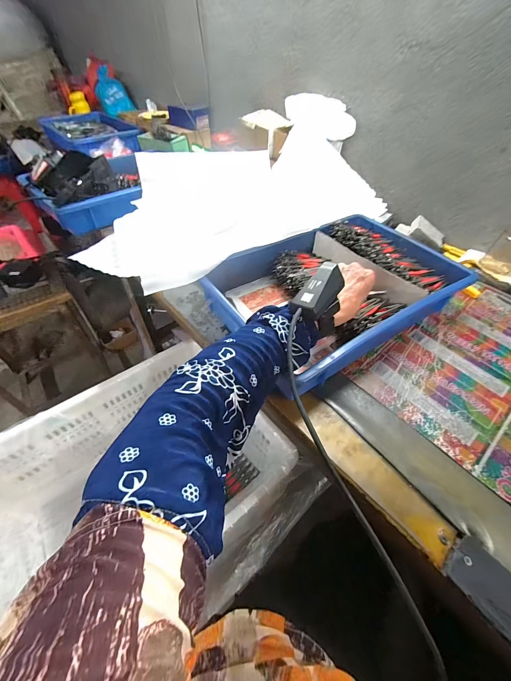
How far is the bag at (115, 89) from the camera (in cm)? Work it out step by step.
Edges: (100, 65), (126, 113)
Actual size ≈ 26.7 cm
Apparent size = √((126 − 100)² + (113 − 65)²) = 55 px
Focal length ≈ 270 px
Distance = focal length × actual size / apparent size = 270 × 26.7 / 55 = 131.1 cm
